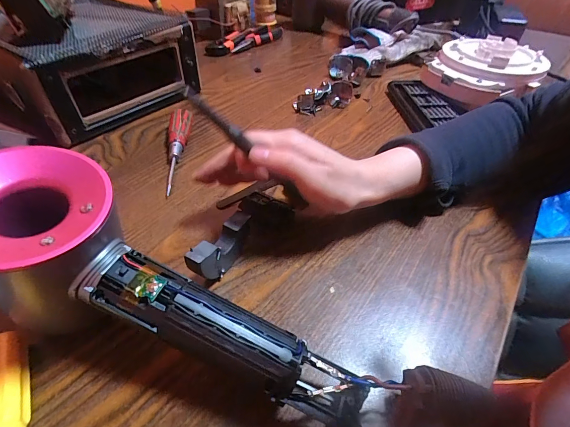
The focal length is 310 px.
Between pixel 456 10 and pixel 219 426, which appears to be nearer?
pixel 219 426

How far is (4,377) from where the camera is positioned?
17.2 centimetres

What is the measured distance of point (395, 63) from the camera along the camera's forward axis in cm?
56.2

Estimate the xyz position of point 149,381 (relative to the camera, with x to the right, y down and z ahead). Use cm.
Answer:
(-8.2, 10.3, 19.0)

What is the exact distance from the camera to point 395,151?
28.5 cm

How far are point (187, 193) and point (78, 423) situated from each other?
0.196m

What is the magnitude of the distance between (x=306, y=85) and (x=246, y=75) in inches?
4.06

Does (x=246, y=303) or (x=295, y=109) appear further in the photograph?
(x=295, y=109)

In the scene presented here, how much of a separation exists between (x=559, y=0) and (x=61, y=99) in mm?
1448

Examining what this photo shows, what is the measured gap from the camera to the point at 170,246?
267mm

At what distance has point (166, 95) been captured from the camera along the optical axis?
0.434m

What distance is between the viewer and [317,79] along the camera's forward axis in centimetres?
53.7

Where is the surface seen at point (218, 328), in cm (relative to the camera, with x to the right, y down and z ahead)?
(-3.4, 5.9, 16.2)

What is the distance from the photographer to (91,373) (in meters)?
0.192

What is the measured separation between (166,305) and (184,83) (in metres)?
0.376

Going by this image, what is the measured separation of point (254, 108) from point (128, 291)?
34.9cm

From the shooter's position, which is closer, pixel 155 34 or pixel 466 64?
pixel 155 34

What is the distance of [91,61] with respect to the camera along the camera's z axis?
1.102 feet

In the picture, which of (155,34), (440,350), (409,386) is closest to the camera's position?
(409,386)

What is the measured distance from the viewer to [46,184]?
0.172m

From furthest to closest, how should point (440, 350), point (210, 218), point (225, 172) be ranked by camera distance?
point (210, 218) → point (225, 172) → point (440, 350)

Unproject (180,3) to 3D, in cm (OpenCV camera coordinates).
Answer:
(-40.2, -80.6, 121.0)

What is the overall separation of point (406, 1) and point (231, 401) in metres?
0.793
